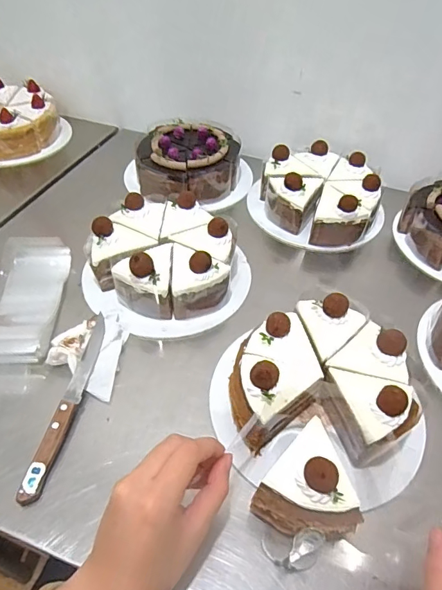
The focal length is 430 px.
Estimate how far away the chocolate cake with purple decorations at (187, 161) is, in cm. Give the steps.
Edges: (135, 161), (239, 161)
Actual size: about 16.8 cm
Size in pixels = 239 - 135 = 104 px
Distance from the camera = focal length * actual size / size in pixels = 430 * 16.8 / 104 = 69.5 cm
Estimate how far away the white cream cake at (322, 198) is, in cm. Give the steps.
Edges: (260, 194), (381, 194)
Actual size: about 18.1 cm
Size in pixels = 381 - 260 = 121 px
Distance from the camera = focal length * actual size / size in pixels = 430 * 18.1 / 121 = 64.3 cm
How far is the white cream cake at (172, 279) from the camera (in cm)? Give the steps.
Edges: (81, 274), (252, 274)
Actual size: about 21.3 cm
Size in pixels = 252 - 81 = 171 px
Distance from the camera = focal length * actual size / size in pixels = 430 * 21.3 / 171 = 53.6 cm
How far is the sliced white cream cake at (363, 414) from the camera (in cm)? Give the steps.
Edges: (331, 292), (332, 538)
Actual size: about 23.1 cm
Size in pixels = sqrt((332 - 331)^2 + (538 - 292)^2) = 246 px
Distance from the camera = focal length * actual size / size in pixels = 430 * 23.1 / 246 = 40.4 cm
